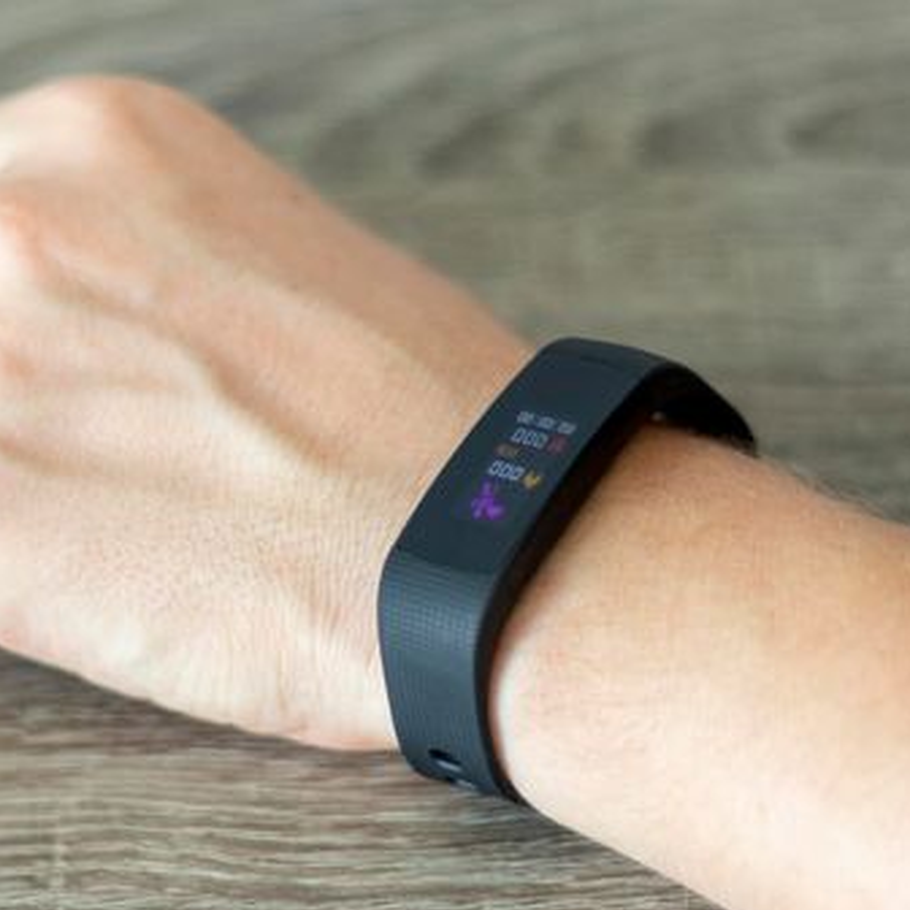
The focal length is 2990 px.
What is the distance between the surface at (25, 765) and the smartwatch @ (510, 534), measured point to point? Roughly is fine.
8 cm.
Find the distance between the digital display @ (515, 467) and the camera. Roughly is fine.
40 cm.
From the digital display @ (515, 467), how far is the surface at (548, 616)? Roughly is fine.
2 cm.
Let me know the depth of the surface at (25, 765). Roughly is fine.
43 cm.
